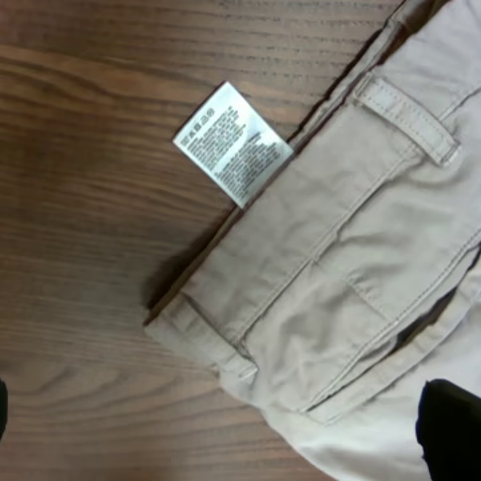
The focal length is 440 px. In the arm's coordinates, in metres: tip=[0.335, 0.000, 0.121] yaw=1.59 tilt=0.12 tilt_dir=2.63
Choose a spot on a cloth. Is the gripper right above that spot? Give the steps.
Cloth: pixel (452, 198)
Where the gripper would land: (198, 219)
Gap right in the picture ≈ 0.129 m
Gap up in the picture ≈ 0.012 m
Picture right, in the arm's axes = (cos(yaw), sin(yaw)) = (cos(1.59), sin(1.59)) = (-0.019, 1.000)
Picture up, in the arm's axes = (-sin(yaw), cos(yaw)) = (-1.000, -0.019)
Move = gap right × picture right + gap up × picture up = 0.129 × (-0.019, 1.000) + 0.012 × (-1.000, -0.019) = (-0.014, 0.129) m
Target = tip + move = (0.335, 0.000) + (-0.014, 0.129) = (0.321, 0.129) m
Length of the move = √((-0.014)² + 0.129²) = 0.130 m
Lined up (within 0.02 m)? 0.130 ≥ 0.02, so no
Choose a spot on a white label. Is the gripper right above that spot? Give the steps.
White label: pixel (227, 139)
Where the gripper would land: (198, 219)
Gap right in the picture ≈ 0.014 m
Gap up in the picture ≈ 0.040 m
Picture right, in the arm's axes = (cos(yaw), sin(yaw)) = (cos(1.59), sin(1.59)) = (-0.019, 1.000)
Picture up, in the arm's axes = (-sin(yaw), cos(yaw)) = (-1.000, -0.019)
Move = gap right × picture right + gap up × picture up = 0.014 × (-0.019, 1.000) + 0.040 × (-1.000, -0.019) = (-0.040, 0.013) m
Target = tip + move = (0.335, 0.000) + (-0.040, 0.013) = (0.295, 0.013) m
Length of the move = √((-0.040)² + 0.013²) = 0.042 m
Lined up (within 0.02 m)? 0.042 ≥ 0.02, so no
